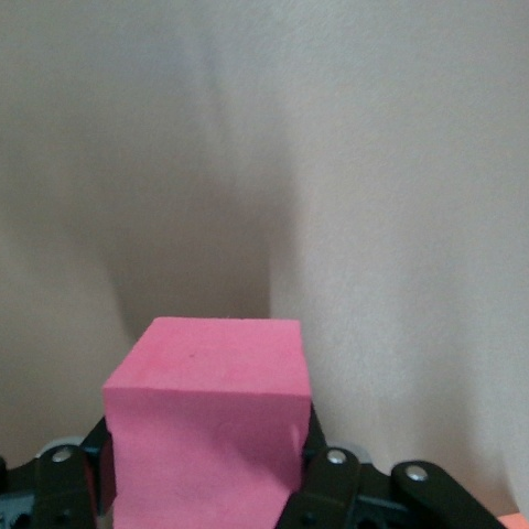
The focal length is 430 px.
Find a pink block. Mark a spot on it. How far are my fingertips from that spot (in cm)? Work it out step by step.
Where the fingertips would meet: pixel (214, 430), depth ≈ 16.4 cm
Pink block: pixel (207, 399), depth ≈ 11.8 cm
Forward = object depth − fingertip depth = 11.8 − 16.4 = -4.6 cm
Right of the fingertips ≈ 0.1 cm
Down from the fingertips ≈ -2.6 cm
Distance = √(forward² + right² + down²) = √((-4.6)² + 0.1² + (-2.6)²) = 5.3 cm
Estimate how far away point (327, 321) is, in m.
0.216
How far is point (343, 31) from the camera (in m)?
0.186
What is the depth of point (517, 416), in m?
0.223
